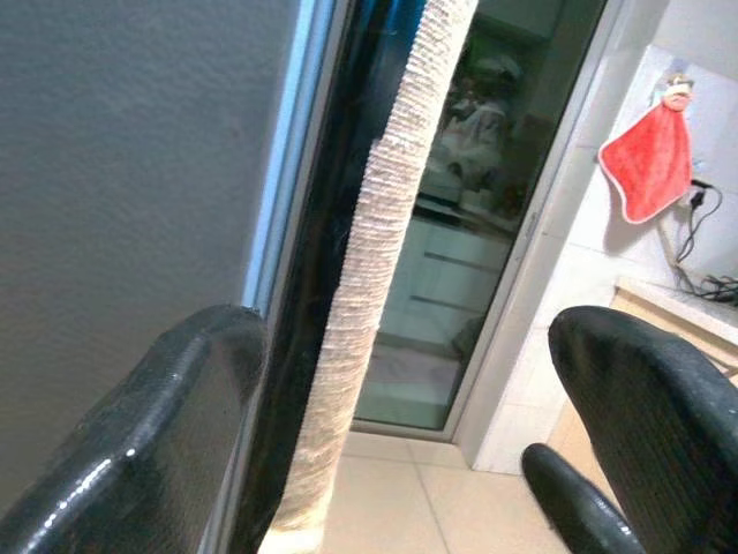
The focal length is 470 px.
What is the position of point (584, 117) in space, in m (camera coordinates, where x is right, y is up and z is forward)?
(0.535, 0.427, 1.172)

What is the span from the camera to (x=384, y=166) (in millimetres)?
120

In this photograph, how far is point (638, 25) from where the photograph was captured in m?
1.061

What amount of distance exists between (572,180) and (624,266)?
0.269m

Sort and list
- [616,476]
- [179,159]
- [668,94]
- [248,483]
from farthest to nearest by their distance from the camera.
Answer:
[668,94]
[248,483]
[179,159]
[616,476]

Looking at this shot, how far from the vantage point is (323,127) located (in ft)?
0.381

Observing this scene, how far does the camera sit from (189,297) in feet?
0.406

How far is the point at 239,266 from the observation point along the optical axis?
0.127m

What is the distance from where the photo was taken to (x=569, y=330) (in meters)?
0.095

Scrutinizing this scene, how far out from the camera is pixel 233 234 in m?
0.123

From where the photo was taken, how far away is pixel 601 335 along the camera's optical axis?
0.272ft

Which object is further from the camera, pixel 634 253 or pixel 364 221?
pixel 634 253

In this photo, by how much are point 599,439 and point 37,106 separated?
0.133 m

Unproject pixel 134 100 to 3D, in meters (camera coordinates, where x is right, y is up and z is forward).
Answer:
(-0.054, 0.042, 0.104)

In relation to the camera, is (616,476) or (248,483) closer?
(616,476)

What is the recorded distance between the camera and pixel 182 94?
10.6cm

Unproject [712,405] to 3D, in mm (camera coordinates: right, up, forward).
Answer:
(44, -15, 60)

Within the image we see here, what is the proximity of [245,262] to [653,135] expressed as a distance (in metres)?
1.212

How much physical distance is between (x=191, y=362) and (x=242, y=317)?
0.023m

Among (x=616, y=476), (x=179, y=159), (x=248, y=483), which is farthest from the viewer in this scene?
(x=248, y=483)

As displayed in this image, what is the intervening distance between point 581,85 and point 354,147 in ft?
4.116

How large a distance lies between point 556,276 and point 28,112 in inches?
48.83
